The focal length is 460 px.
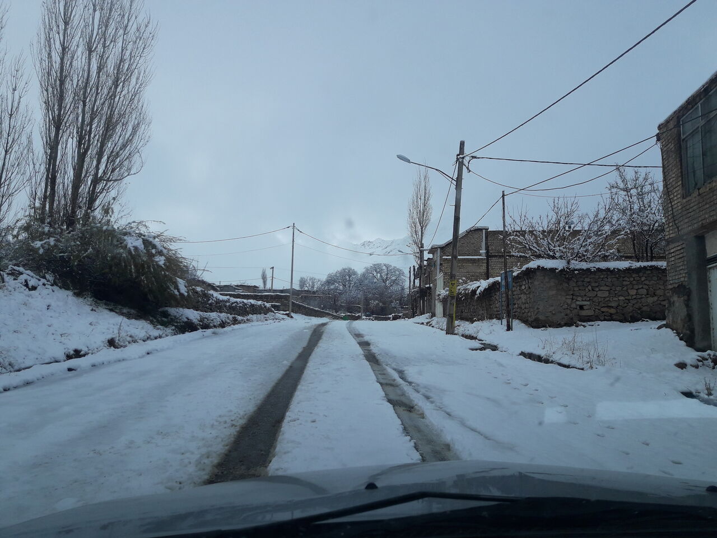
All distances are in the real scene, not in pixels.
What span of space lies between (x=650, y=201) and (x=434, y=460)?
19544 mm

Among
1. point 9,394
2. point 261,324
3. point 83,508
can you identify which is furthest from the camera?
point 261,324

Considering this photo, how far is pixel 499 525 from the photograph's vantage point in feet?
6.09

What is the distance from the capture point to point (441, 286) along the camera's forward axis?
106ft

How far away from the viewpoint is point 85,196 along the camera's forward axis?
14.8m

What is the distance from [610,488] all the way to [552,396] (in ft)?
15.6

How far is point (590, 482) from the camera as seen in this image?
7.68 feet

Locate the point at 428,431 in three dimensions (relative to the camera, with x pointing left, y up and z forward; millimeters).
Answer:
(-745, -1718, 4832)

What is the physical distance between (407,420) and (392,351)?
20.4 feet

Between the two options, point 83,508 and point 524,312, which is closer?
point 83,508

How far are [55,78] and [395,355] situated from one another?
13900 millimetres

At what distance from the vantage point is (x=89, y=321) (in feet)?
37.0

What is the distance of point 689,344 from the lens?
30.7 ft

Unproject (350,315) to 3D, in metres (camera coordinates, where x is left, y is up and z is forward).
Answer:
(1.12, -6.84, 67.50)

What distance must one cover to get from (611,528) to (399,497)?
87 centimetres

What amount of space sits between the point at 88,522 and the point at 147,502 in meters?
0.32

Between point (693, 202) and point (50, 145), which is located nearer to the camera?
point (693, 202)

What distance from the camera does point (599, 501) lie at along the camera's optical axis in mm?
2014

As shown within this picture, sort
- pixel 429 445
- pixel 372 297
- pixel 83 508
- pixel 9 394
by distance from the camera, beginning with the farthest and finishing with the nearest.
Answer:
pixel 372 297 → pixel 9 394 → pixel 429 445 → pixel 83 508

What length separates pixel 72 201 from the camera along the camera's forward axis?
14.4 metres

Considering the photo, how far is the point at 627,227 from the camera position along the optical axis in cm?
1939

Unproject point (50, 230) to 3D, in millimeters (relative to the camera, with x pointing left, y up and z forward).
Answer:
(8754, 1105, 12945)

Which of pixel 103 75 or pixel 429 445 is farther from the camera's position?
pixel 103 75
